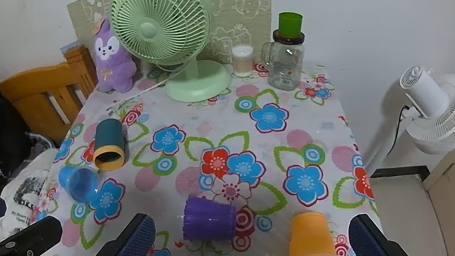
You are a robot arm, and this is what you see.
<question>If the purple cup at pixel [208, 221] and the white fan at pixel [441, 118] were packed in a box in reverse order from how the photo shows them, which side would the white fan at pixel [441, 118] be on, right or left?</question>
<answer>left</answer>
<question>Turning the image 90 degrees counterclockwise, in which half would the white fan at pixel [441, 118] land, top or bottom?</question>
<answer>top</answer>
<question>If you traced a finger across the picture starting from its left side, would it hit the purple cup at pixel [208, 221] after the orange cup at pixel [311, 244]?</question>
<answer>no</answer>
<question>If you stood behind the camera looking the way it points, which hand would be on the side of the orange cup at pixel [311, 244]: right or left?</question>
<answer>right</answer>
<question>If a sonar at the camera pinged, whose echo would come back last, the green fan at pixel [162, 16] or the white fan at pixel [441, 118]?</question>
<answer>the white fan</answer>
